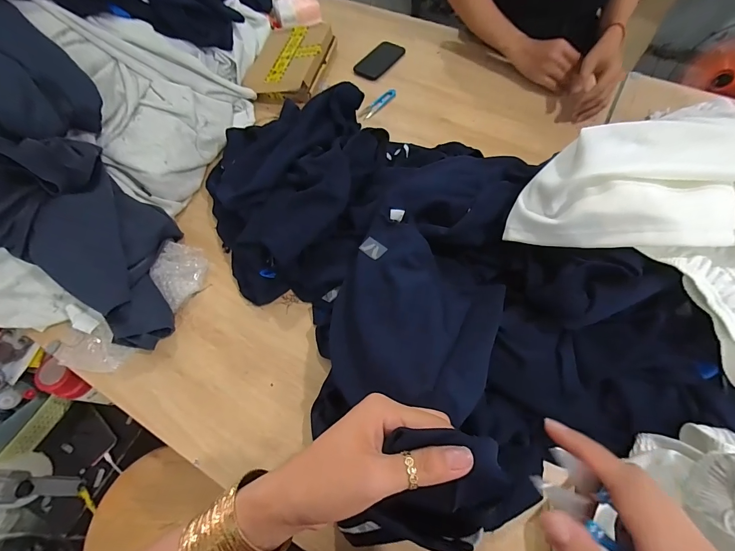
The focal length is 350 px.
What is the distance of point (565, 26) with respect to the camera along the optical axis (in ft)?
2.81

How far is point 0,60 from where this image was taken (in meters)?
0.59

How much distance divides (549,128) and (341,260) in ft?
1.89

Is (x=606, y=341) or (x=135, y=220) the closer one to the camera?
(x=606, y=341)

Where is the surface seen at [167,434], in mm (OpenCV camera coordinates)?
(-306, 244, 539)

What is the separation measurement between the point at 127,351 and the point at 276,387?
0.26 meters

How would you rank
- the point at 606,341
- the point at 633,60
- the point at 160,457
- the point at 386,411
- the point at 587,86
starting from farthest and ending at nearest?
the point at 633,60 → the point at 587,86 → the point at 160,457 → the point at 606,341 → the point at 386,411

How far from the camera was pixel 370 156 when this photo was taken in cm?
66.1

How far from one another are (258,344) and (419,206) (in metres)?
0.36

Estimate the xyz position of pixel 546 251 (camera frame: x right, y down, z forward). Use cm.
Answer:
(24.8, -3.3, 48.8)

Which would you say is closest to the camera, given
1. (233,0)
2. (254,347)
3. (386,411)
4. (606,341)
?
(386,411)

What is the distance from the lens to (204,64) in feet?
2.61

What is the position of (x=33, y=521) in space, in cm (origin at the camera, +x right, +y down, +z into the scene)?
(-105.6, 77.7, 110.8)

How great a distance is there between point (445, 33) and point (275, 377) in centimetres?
99.8

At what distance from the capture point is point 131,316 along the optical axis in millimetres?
569

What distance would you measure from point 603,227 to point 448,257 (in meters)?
0.22

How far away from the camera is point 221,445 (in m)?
0.53

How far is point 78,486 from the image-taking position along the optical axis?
2.629 ft

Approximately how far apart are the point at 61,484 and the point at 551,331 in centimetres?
105.0

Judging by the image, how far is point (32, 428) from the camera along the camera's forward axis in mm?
841

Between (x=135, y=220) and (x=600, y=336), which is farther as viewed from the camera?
(x=135, y=220)

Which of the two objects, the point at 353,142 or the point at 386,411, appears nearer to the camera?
the point at 386,411

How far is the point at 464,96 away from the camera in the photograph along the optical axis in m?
0.85
